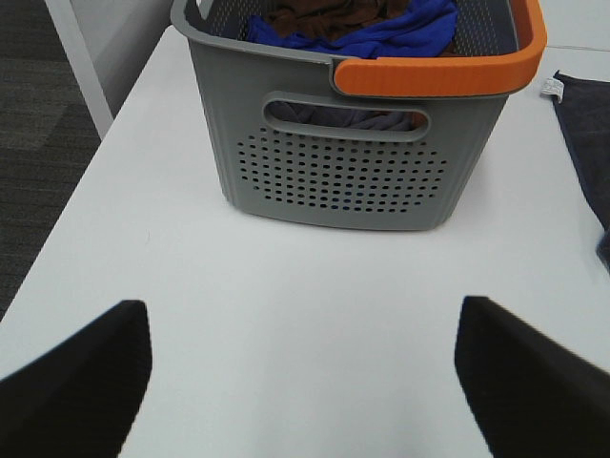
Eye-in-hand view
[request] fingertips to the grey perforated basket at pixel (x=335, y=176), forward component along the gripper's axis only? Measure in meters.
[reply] Roughly 0.28 meters ahead of the tips.
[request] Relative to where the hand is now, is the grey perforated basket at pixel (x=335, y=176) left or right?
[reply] right
